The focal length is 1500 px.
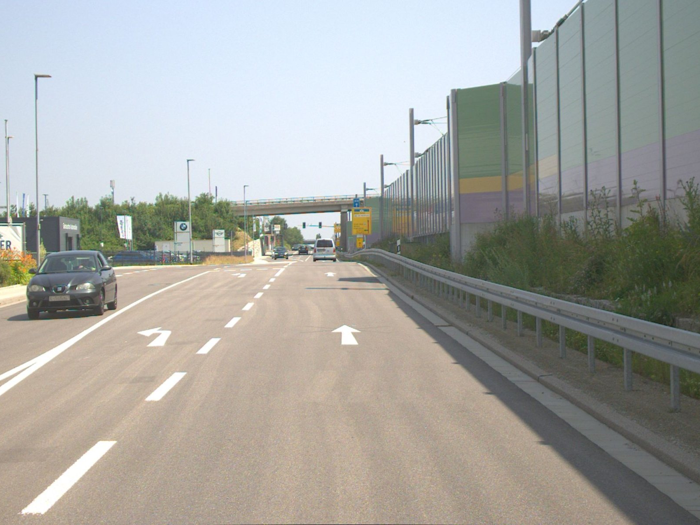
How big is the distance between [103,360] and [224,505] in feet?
38.1

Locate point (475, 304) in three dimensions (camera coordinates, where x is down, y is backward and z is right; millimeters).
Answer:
(894, -32091, 2686)

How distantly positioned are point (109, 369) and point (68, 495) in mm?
9408

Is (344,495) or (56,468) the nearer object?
(344,495)

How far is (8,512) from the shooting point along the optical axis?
854 centimetres

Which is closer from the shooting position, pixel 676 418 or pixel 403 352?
pixel 676 418

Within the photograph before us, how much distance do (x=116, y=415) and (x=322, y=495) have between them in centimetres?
459

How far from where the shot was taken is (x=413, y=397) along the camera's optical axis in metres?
15.0

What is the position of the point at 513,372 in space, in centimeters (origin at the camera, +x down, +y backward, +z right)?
(131, -1785, 195)

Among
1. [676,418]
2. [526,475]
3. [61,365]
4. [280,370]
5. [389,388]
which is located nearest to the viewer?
[526,475]

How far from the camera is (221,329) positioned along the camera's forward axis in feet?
84.8

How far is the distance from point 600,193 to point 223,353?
1489 centimetres

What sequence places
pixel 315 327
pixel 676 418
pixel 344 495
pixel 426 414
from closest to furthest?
1. pixel 344 495
2. pixel 676 418
3. pixel 426 414
4. pixel 315 327

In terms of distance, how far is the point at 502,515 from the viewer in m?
8.52

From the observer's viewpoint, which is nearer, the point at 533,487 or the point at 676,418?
the point at 533,487

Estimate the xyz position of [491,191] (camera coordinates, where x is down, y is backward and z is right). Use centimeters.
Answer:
(-236, -5040, 477)

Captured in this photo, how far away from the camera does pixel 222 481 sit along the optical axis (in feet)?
31.8

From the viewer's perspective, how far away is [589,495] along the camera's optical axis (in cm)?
940

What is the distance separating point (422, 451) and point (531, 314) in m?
14.7

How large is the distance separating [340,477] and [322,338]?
13569 mm

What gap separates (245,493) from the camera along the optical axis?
922 centimetres

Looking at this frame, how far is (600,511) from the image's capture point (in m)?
8.73

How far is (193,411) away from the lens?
13.6 metres
